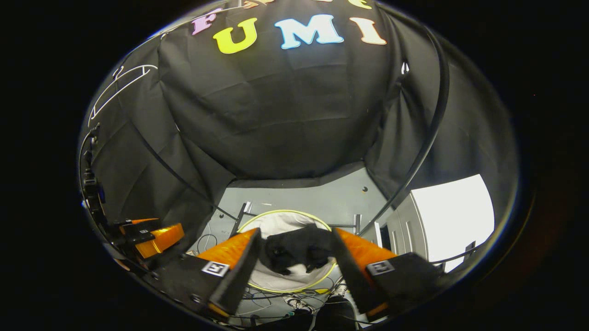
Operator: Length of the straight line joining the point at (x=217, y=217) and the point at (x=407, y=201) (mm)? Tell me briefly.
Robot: Around 1364 millimetres.
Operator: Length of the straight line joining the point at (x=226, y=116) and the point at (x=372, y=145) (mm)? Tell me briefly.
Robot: Around 1035 millimetres.
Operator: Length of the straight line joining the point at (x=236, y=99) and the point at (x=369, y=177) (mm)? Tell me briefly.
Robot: Around 1118 millimetres.
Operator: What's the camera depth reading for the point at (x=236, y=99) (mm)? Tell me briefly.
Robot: 684 millimetres.
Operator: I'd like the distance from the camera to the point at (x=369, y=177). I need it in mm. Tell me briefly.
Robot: Somewhere near 1067 millimetres.
